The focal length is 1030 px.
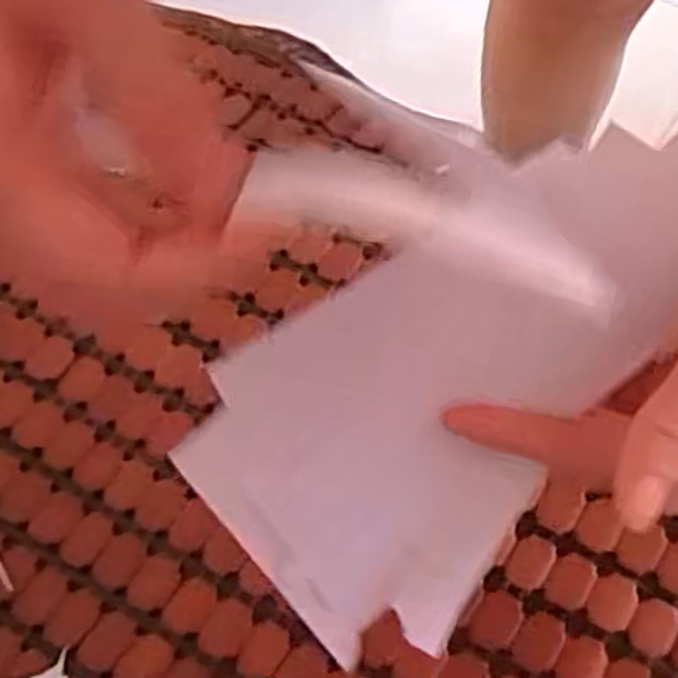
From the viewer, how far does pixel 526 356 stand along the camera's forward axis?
286 mm

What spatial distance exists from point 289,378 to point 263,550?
48 millimetres

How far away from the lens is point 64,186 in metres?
0.20

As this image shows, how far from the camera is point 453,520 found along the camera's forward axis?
0.923 feet

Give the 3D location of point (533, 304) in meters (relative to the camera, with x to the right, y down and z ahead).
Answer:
(0.055, -0.010, 0.287)

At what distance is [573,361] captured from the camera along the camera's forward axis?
11.16 inches

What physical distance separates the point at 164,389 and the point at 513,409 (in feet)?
0.75

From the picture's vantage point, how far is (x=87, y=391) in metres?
0.48

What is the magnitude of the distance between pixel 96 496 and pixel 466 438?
222 mm

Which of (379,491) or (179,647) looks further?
(179,647)

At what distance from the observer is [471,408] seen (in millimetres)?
286

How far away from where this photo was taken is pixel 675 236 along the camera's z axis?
11.31 inches

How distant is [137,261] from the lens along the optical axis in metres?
0.20

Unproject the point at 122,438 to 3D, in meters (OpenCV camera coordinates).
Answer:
(-0.095, 0.044, 0.462)

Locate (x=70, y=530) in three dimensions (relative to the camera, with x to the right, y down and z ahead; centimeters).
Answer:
(-11.3, 8.1, 44.6)

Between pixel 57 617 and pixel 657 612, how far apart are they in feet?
0.80

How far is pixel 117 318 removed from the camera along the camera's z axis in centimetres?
50.2

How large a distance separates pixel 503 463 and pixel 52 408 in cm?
26.2

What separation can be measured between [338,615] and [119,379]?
0.23m
